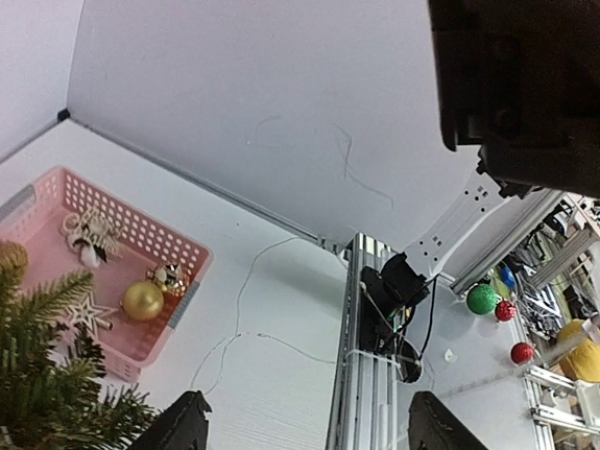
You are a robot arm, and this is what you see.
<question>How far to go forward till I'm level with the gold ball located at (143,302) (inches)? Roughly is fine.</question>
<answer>11 in forward.</answer>
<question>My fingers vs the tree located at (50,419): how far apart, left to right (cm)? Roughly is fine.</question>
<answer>Should be 11 cm left.</answer>
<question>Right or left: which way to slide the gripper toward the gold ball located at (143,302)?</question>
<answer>Pretty sure it's left.</answer>
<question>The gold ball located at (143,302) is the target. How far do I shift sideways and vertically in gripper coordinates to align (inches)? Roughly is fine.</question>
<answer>It's 9 in left and 7 in down in the gripper's frame.</answer>
